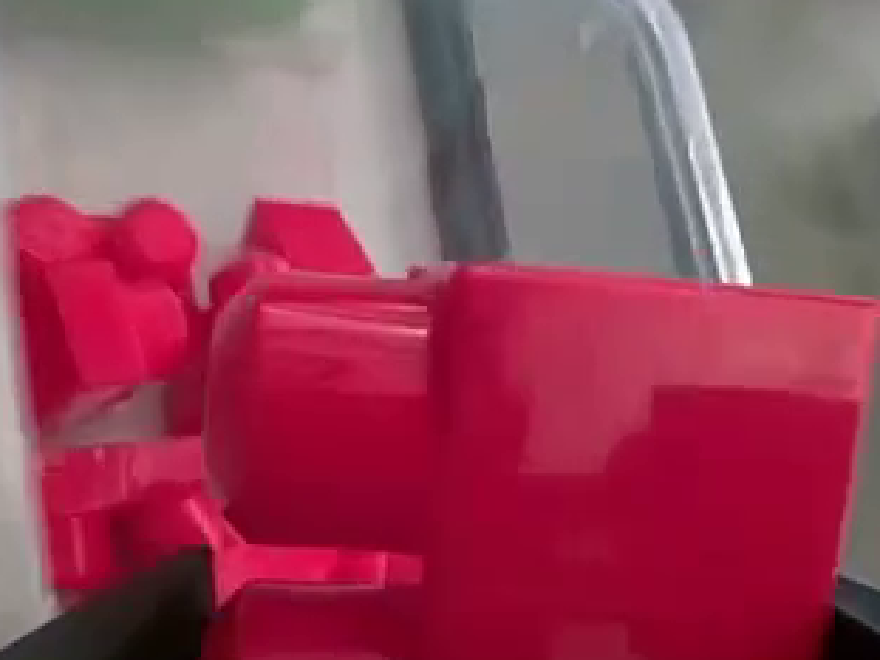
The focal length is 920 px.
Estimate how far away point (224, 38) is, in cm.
34.4
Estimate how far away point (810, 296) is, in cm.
7.8
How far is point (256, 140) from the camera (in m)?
0.345
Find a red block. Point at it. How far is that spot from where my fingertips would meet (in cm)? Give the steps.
Where the fingertips would meet: pixel (463, 601), depth ~ 10.9 cm
Red block: pixel (298, 230), depth ~ 29.4 cm
Forward = object depth - fingertip depth = 29.4 - 10.9 = 18.5 cm
Right of the fingertips ~ -3.5 cm
Down from the fingertips ~ -8.7 cm
Straight-line distance = sqrt(forward**2 + right**2 + down**2) = sqrt(18.5**2 + (-3.5)**2 + (-8.7)**2) = 20.7 cm
